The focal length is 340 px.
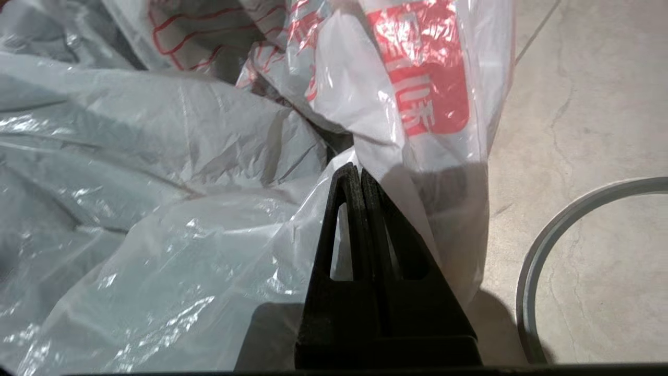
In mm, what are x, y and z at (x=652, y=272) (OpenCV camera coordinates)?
(289, 75, 303)

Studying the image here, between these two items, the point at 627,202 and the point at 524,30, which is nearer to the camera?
the point at 627,202

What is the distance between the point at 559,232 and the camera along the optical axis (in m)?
0.329

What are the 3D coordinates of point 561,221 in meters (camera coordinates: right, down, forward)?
(0.224, 0.032, 0.330)

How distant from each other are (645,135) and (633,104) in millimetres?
33

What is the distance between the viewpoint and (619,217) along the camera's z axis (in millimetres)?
317

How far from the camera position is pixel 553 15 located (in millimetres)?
365

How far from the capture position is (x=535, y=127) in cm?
35.3

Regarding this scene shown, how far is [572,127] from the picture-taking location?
34.2 centimetres

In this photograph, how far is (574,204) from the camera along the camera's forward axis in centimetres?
33.0

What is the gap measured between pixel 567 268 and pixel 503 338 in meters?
0.092

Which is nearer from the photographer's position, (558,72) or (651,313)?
(651,313)

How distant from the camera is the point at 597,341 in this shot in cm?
30.6

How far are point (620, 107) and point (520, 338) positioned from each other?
25.0cm

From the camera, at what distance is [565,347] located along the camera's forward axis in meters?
0.312

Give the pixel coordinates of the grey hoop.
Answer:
(526, 277)

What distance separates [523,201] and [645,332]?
5.85 inches
